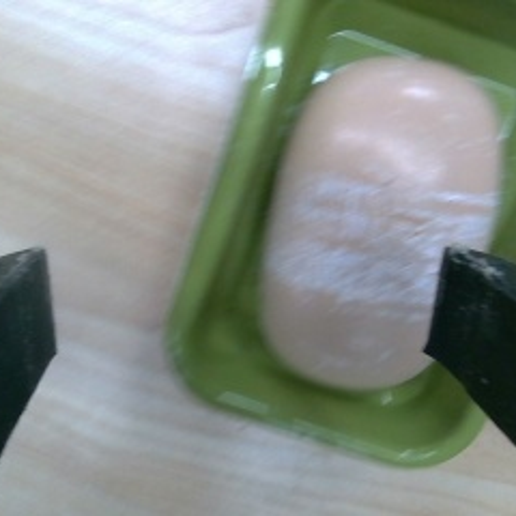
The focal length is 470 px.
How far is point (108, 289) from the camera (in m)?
0.163
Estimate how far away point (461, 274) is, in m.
0.081
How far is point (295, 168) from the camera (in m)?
0.117
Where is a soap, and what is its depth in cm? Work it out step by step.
Location: (390, 175)
Edges: (344, 387), (416, 59)
Apparent size = √((416 − 344)² + (387 − 59)²) = 336 px
Actual size ≈ 8.7 cm
Distance = focal length × actual size / apparent size = 470 × 8.7 / 336 = 12.2 cm
